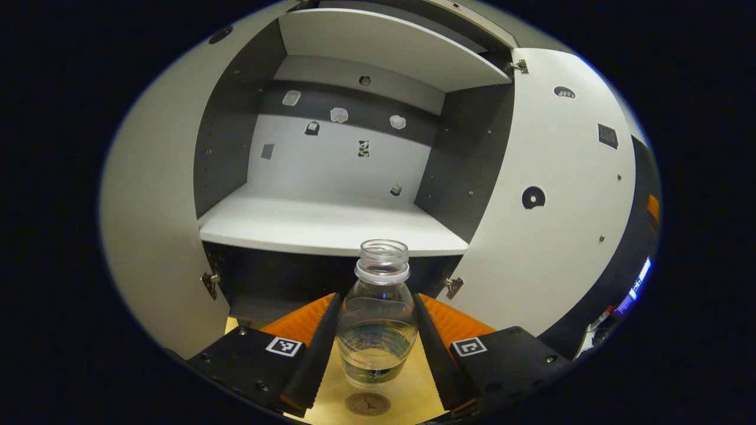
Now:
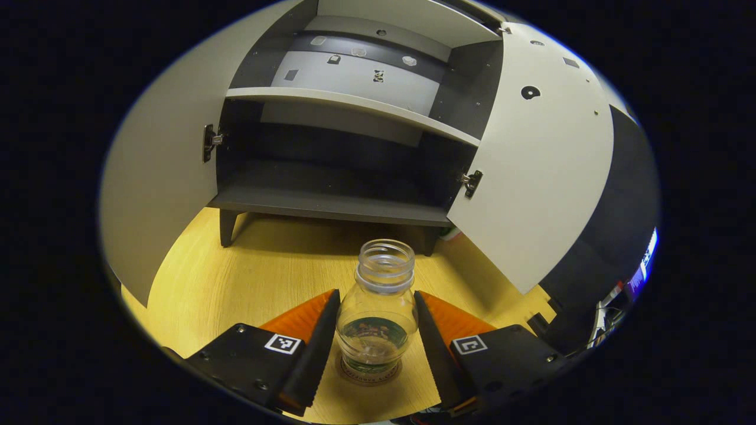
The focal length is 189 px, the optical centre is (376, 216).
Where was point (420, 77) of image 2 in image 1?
[409, 143]
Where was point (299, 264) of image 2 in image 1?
hidden
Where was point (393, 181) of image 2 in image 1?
hidden
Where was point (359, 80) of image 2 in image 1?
[343, 156]
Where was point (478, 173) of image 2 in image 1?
[460, 281]
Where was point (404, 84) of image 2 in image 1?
[392, 155]
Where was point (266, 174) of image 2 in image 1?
[264, 276]
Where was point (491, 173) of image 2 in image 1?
[474, 282]
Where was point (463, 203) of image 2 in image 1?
[446, 300]
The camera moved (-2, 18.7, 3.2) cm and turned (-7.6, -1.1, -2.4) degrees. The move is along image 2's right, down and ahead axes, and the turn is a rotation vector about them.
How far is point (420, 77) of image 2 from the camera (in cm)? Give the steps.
Match in image 1: (409, 143)
Lens distortion: too large to triangulate
Depth ~ 40.0 cm
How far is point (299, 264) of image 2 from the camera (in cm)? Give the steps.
Match in image 1: hidden, so can't triangulate
Depth ~ 30.9 cm
